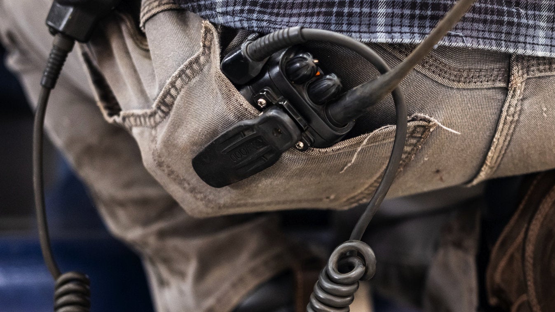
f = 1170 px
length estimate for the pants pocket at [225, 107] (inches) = 7.2
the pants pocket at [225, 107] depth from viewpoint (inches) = 27.4
